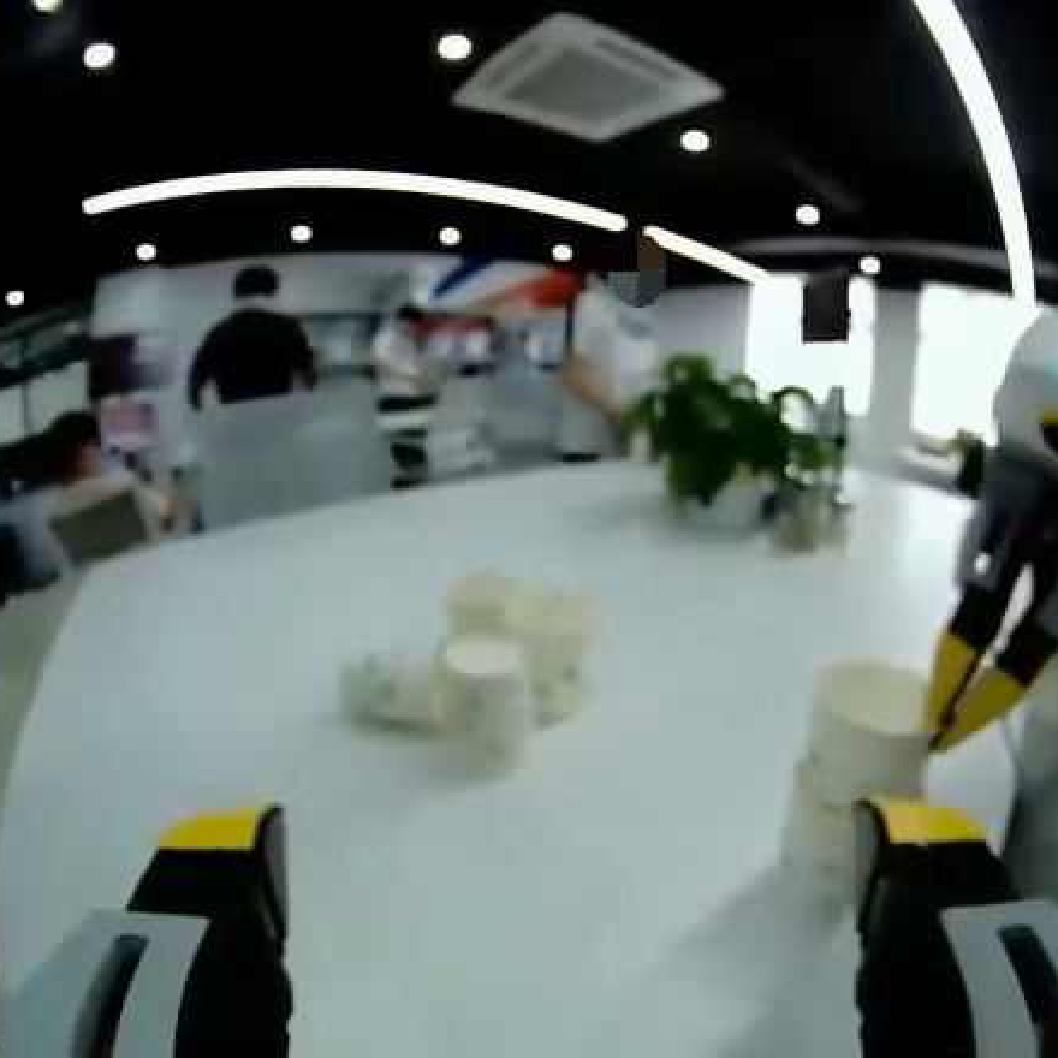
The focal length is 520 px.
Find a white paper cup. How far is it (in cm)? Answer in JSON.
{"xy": [486, 691], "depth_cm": 31.6}
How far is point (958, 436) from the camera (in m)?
3.014
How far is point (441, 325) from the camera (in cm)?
472.2
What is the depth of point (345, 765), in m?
0.338
